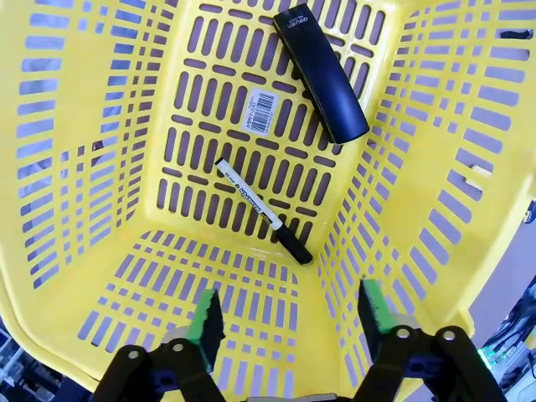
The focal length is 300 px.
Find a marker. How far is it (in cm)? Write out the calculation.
Position in the image: (291, 243)
Edges: (216, 161), (309, 262)
Size in the image = sqrt((309 - 216)**2 + (262 - 161)**2) = 137 px
Real size ~ 13.7 cm
Depth = focal length * real size / size in the image = 300 * 13.7 / 137 = 30.0 cm
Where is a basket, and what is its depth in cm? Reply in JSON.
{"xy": [126, 92], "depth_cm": 20.2}
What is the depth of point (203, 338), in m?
0.113
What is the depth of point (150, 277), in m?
0.243
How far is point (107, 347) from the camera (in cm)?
17.9
